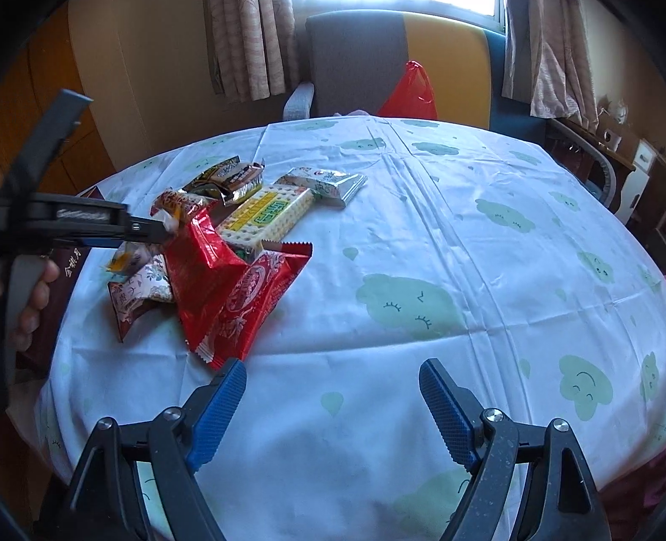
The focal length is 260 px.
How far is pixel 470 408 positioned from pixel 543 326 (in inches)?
4.64

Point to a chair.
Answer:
(355, 62)

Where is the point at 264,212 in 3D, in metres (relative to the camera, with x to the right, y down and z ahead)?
(-0.055, -0.048, 0.202)

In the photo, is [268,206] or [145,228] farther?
[268,206]

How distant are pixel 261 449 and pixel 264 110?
4.683 ft

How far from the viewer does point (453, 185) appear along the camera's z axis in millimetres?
251

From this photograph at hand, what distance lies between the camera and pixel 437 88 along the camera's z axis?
0.809m

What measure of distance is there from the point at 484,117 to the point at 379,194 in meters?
1.065

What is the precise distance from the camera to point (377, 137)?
0.341 metres

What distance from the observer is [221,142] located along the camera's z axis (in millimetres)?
395

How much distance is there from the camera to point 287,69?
0.867 metres

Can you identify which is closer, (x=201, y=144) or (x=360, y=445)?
(x=360, y=445)

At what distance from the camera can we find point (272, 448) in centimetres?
10.2

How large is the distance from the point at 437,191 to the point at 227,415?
0.257 meters

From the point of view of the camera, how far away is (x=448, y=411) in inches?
3.03

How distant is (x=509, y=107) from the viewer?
78.5 centimetres

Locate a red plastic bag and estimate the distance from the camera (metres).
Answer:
(408, 94), 0.549 metres

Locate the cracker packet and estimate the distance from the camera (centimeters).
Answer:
(266, 214), 19.9 centimeters

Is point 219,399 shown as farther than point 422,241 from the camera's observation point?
No

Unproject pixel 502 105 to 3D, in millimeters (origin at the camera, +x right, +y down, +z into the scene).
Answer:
(743, -747, 791)
